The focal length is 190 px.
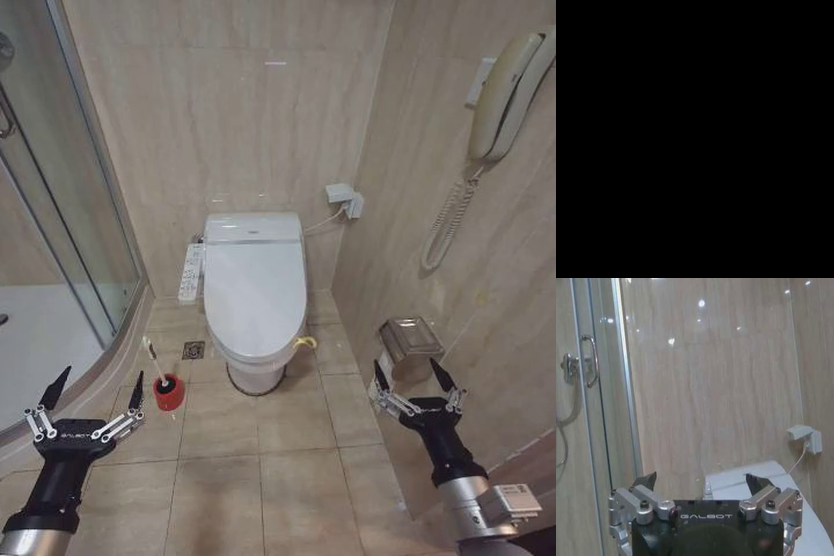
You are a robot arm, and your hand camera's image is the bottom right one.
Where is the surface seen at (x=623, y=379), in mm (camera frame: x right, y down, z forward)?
(-423, -166, 1107)

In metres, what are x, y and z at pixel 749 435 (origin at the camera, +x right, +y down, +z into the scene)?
(0.341, 0.087, 1.193)

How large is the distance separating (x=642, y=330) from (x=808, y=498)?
52.01 inches

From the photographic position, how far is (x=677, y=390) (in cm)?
117.8

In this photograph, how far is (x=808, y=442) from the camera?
111.4cm

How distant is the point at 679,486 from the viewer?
1145 millimetres

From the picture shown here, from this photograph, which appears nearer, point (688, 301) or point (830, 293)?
point (830, 293)

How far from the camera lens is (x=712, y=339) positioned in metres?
1.192

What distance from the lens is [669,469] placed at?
115.0 centimetres

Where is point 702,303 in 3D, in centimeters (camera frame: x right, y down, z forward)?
(4.7, -53.8, 118.8)

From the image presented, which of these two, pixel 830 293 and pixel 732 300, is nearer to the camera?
pixel 830 293

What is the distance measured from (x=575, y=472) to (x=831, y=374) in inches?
59.24

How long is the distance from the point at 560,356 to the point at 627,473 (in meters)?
0.701

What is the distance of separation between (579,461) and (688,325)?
36.32 inches

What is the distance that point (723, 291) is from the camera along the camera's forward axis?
3.905 ft

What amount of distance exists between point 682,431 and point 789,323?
34.03 inches

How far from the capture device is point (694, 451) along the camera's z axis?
3.816ft

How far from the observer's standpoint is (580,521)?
1.112 meters

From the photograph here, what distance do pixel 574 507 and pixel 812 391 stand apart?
5.034ft

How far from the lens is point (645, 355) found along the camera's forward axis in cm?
117.8

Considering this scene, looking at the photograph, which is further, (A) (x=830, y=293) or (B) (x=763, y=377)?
(B) (x=763, y=377)
